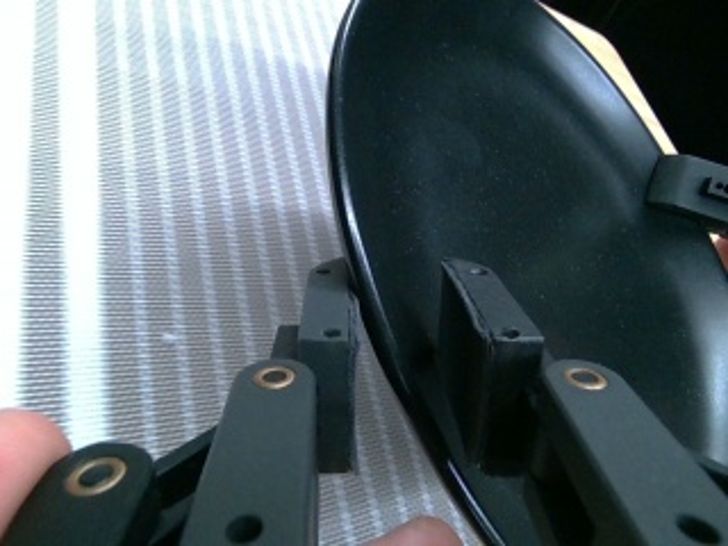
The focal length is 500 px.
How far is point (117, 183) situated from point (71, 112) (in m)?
0.034

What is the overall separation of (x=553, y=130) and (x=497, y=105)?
0.031 m

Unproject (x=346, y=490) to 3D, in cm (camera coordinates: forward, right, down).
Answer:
(18.3, -0.7, 8.1)

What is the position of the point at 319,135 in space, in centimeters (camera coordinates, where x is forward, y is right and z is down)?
(26.3, -2.4, -7.3)

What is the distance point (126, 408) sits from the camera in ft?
0.507

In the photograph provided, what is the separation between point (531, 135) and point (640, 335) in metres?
0.089

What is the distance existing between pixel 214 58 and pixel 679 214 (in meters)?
0.231

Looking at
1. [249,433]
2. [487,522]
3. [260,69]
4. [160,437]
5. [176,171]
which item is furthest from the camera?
[260,69]

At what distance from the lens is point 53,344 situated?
5.95 inches

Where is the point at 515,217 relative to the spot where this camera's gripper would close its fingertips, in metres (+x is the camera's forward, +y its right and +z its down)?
(0.070, 0.048, -0.028)

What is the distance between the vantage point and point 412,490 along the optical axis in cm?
19.8

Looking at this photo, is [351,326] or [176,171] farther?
[176,171]

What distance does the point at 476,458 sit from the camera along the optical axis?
0.269 feet

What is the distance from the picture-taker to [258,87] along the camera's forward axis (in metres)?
0.253

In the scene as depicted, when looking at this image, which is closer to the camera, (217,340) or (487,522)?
(487,522)

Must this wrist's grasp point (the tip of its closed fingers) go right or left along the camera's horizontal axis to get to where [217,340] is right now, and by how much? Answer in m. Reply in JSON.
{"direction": "left", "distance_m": 0.062}

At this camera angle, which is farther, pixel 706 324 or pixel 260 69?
pixel 260 69

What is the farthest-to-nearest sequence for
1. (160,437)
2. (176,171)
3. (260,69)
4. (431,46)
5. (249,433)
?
1. (260,69)
2. (176,171)
3. (431,46)
4. (160,437)
5. (249,433)

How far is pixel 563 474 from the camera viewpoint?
69mm

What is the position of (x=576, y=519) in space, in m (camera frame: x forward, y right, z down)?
(0.065, 0.028, 0.032)

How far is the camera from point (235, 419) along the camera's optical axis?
0.063 m

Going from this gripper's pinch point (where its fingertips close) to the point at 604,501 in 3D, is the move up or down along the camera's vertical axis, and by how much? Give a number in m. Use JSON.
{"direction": "down", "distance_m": 0.017}

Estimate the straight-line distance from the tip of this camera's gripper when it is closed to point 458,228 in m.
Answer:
0.061

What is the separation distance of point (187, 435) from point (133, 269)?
6.2 centimetres

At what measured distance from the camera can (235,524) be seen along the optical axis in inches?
1.94

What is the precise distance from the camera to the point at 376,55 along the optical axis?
155mm

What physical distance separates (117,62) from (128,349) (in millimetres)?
130
